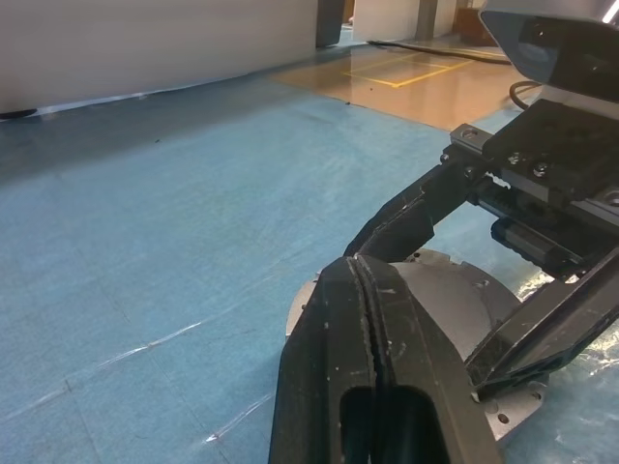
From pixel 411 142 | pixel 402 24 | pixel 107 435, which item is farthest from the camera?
pixel 402 24

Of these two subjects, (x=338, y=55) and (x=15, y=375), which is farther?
(x=338, y=55)

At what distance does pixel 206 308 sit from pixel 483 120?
383 mm

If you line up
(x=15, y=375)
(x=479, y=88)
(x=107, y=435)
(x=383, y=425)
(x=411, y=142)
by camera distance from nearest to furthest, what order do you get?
(x=383, y=425) < (x=107, y=435) < (x=15, y=375) < (x=411, y=142) < (x=479, y=88)

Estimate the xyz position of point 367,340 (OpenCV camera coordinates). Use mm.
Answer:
(10, 18, 67)

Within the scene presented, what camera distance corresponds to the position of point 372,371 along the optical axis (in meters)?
0.062

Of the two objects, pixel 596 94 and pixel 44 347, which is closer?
pixel 596 94

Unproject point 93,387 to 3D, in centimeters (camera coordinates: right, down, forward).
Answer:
(-9.7, 6.7, 16.7)

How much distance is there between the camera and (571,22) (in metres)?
0.100

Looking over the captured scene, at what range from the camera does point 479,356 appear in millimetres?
111

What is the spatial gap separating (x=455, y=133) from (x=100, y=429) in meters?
0.191

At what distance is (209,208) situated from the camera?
29.1 centimetres

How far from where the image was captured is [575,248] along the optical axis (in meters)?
0.135

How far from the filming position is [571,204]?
126mm

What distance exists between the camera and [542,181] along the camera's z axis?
0.129 m

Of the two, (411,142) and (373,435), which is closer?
(373,435)

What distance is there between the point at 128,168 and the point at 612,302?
373mm

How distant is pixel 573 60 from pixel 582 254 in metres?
0.065

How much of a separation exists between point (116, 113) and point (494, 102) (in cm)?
50.6

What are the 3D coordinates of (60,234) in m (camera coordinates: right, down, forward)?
(-0.181, -0.003, 0.270)

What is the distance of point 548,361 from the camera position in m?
0.107

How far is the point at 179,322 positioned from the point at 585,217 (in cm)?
18.4

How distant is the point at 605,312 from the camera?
10.6 centimetres
